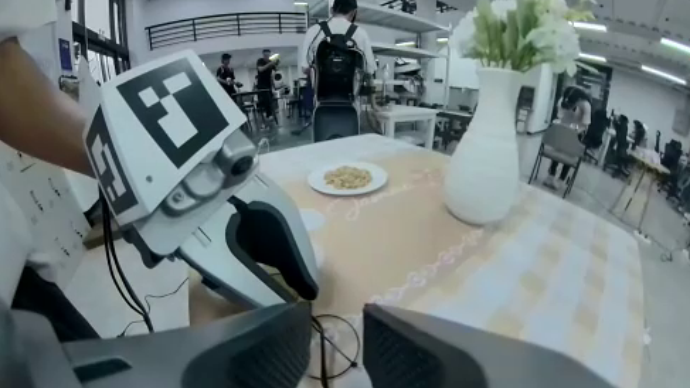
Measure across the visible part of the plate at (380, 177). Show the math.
Actual span ≈ 15.4 cm
Edges: (308, 179), (387, 179)
Span in the image = 387 - 308 = 79 px
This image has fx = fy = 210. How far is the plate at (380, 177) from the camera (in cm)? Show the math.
Depth = focal length * actual span / span in the image = 210 * 15.4 / 79 = 40.9 cm
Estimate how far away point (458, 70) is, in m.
3.929
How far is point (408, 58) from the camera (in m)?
2.701
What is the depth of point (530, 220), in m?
0.271
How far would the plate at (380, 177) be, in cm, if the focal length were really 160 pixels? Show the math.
Depth = focal length * actual span / span in the image = 160 * 15.4 / 79 = 31.2 cm
